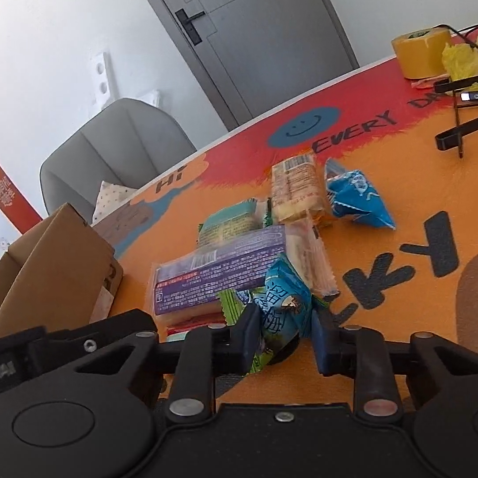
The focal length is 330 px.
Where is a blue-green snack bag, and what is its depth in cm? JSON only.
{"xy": [352, 195], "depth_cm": 19.8}
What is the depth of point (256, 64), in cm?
167.6
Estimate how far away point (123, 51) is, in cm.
147.0
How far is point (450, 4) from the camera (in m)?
0.669
